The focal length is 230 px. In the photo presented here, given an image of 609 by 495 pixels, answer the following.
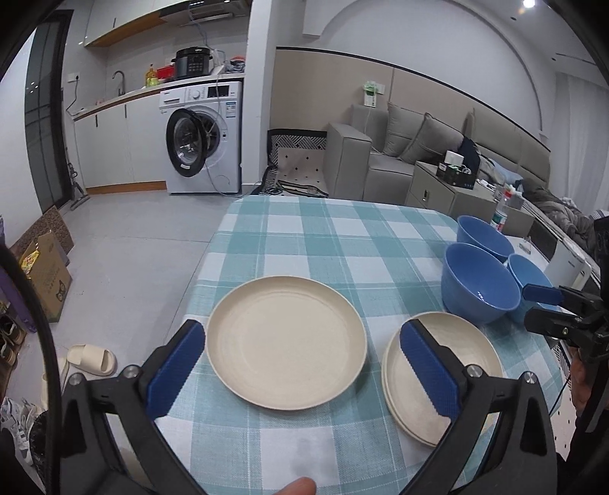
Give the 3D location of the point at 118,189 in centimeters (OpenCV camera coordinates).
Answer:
(-174.7, -60.6, 163.6)

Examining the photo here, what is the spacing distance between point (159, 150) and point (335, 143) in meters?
1.359

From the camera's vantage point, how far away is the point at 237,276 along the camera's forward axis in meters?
0.372

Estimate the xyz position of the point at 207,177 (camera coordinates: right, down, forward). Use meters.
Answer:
(-0.697, -0.555, 1.548)

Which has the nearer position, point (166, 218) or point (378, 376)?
point (378, 376)

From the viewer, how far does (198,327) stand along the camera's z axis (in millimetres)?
100

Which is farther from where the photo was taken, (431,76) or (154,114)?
(431,76)

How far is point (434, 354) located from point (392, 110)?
198.8 cm

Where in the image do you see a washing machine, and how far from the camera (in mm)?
(206, 137), 1183 mm

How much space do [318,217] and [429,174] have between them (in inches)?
31.69

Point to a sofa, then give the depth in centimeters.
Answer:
(400, 149), 164.6 centimeters

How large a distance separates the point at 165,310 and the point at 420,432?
0.927 m

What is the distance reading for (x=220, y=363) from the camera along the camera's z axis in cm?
23.6

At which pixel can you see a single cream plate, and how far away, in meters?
(286, 343), 0.282 meters

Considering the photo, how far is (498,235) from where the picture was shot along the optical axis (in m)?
0.440

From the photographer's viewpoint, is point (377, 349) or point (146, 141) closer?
point (377, 349)

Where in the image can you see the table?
(324, 236)

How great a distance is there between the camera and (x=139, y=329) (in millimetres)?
706

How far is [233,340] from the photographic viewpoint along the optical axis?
27.2 centimetres

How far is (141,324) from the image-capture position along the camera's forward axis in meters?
0.727

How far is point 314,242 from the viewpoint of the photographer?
470mm
